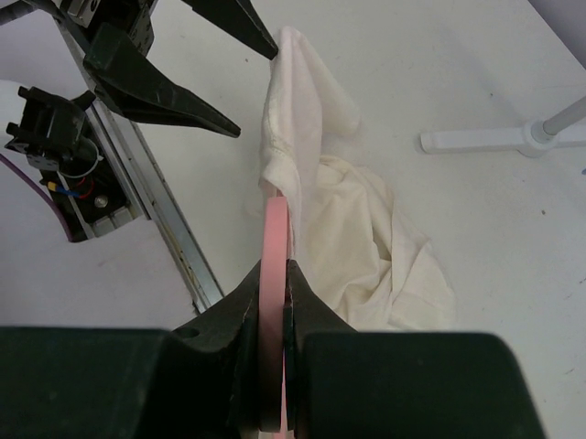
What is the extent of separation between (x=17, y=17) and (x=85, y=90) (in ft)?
0.624

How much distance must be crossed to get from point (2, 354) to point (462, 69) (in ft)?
2.299

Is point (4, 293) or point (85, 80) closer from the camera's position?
point (4, 293)

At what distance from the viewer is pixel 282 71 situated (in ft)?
0.823

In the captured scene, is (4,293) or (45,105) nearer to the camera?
(45,105)

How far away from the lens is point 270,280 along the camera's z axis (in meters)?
0.110

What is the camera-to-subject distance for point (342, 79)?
1.939ft

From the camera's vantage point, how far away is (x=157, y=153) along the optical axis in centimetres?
56.1

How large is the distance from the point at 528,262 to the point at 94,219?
65.0cm

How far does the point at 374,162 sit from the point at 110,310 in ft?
1.476

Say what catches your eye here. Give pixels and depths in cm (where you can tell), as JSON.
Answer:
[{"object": "hanger", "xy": [275, 248]}, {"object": "shirt", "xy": [357, 248], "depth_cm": 53.0}]

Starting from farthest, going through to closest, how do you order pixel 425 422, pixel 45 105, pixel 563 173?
pixel 563 173, pixel 45 105, pixel 425 422

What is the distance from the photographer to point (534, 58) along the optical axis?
60.2 centimetres

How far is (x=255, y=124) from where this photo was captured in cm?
57.2

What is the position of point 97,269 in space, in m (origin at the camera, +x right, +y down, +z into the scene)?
(-0.286, 0.065, 0.521)

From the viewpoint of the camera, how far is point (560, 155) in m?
0.566

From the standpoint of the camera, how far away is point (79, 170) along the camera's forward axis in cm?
51.7

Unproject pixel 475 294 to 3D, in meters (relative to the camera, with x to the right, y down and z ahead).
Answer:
(0.265, 0.102, 0.518)
